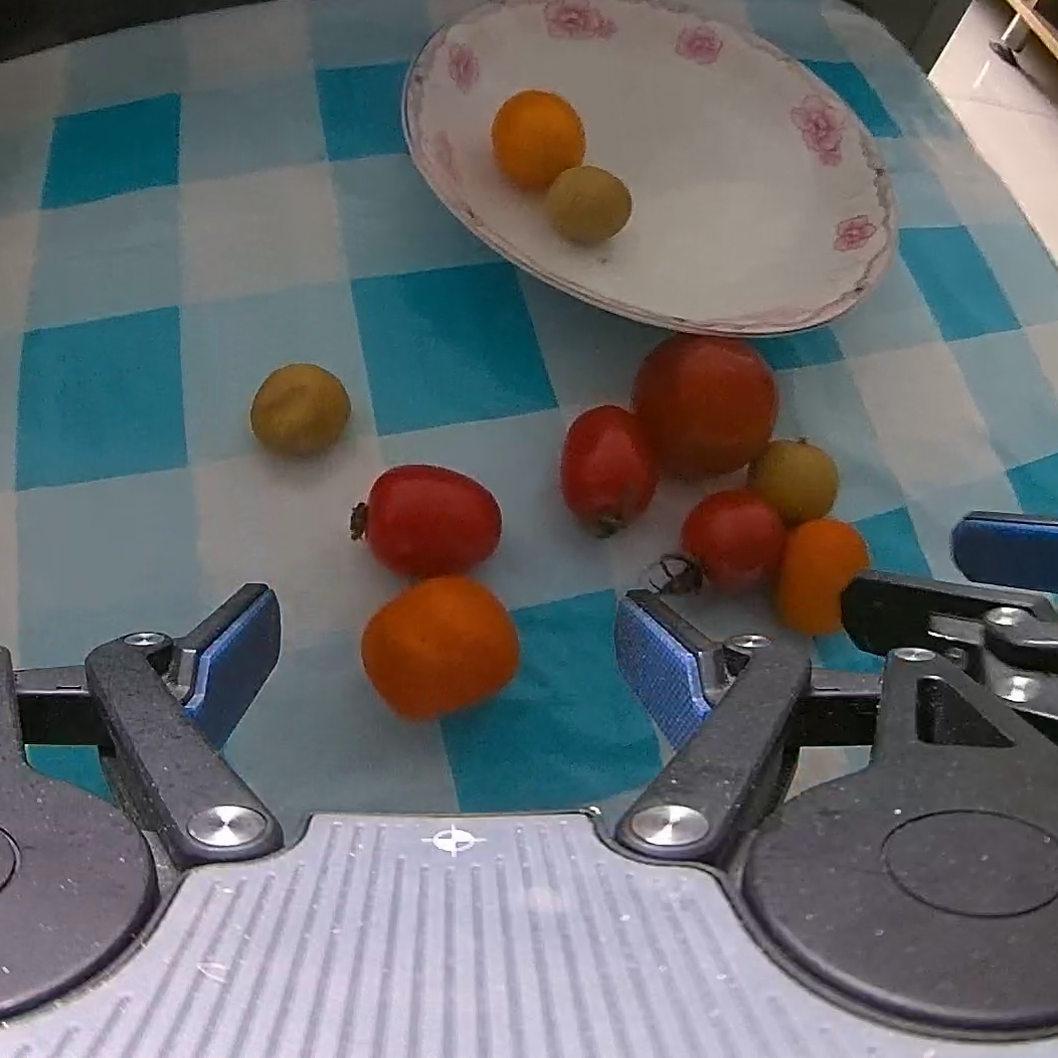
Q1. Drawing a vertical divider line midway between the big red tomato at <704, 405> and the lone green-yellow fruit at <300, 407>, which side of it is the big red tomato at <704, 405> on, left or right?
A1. right

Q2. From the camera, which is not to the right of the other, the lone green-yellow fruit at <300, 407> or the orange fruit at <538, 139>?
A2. the lone green-yellow fruit

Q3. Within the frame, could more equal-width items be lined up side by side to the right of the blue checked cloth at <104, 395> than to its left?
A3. yes

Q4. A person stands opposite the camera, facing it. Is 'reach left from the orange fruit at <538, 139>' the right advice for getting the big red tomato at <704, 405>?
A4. yes

